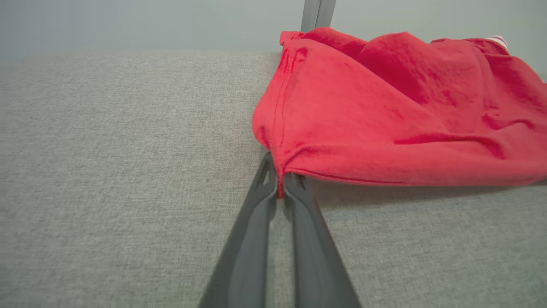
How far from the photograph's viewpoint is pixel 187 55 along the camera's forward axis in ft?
0.821

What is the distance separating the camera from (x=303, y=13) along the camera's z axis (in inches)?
20.25

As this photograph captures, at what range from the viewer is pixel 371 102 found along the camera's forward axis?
0.572 feet

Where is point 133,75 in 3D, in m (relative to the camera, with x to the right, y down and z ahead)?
(-0.141, -0.072, 0.208)

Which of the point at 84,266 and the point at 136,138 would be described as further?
the point at 136,138

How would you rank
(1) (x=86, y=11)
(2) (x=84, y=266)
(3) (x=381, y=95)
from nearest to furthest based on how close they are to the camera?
(2) (x=84, y=266)
(3) (x=381, y=95)
(1) (x=86, y=11)

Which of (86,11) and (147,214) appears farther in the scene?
(86,11)

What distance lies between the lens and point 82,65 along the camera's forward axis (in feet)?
0.729

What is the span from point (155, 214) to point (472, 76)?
0.901 feet

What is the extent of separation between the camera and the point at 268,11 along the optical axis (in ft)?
1.659

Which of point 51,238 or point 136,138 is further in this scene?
point 136,138

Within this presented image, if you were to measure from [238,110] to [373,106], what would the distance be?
0.373ft

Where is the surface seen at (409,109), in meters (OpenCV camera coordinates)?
(0.114, -0.030, 0.171)

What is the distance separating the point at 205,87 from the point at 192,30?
0.427 meters

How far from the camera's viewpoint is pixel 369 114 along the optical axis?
6.55 inches

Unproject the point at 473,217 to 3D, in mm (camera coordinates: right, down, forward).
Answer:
(131, 46, 129)

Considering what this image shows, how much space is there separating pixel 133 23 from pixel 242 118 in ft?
1.765

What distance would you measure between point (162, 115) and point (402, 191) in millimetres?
190

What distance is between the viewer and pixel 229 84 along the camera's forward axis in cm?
20.9

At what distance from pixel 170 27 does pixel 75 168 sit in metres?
0.513

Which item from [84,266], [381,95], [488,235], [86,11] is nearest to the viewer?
[84,266]

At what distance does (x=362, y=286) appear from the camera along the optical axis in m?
0.101

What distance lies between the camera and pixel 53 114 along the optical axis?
166 mm
